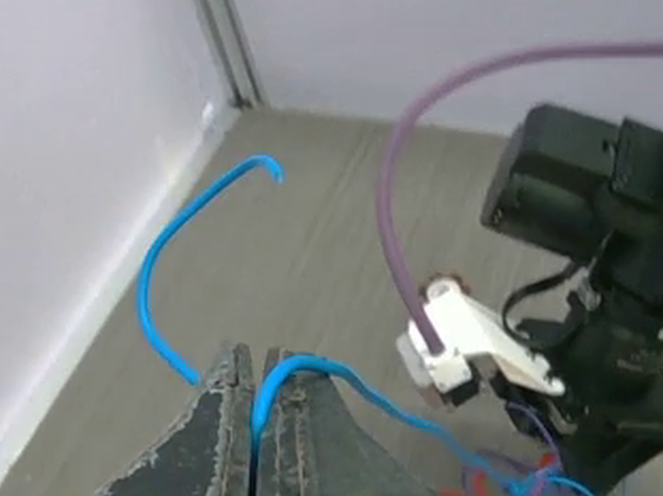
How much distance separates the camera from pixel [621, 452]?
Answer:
485 millimeters
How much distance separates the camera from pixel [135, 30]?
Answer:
832 millimeters
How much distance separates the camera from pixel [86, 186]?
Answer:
801 millimeters
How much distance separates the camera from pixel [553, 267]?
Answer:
739 millimeters
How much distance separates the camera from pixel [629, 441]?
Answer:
482 millimeters
